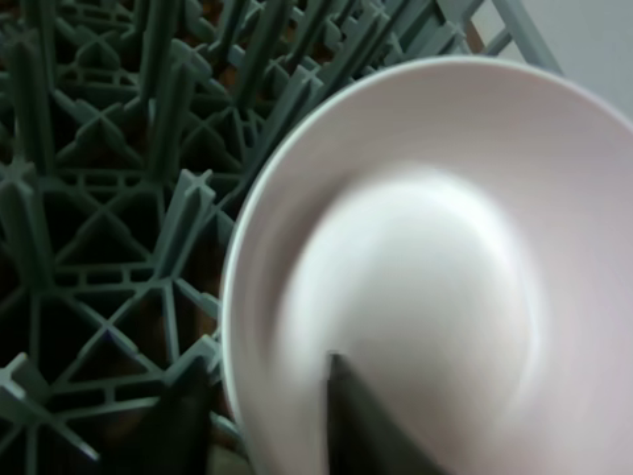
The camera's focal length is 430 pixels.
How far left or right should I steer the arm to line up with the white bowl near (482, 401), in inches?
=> 2.4 in right
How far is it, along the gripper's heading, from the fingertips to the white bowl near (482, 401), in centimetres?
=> About 1.6 cm
